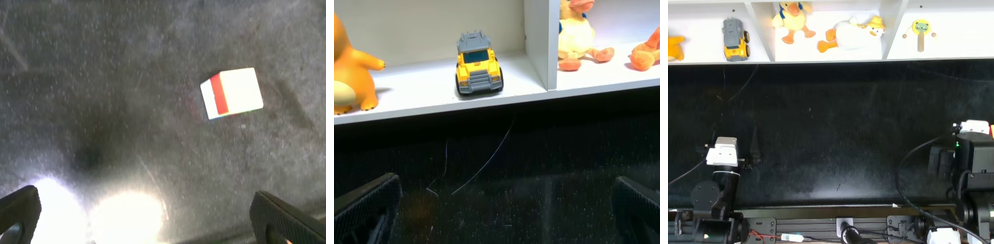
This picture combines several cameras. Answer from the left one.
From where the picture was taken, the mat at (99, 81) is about 274 millimetres away.
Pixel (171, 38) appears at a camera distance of 314 millimetres.
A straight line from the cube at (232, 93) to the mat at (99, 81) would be 165 millimetres long.
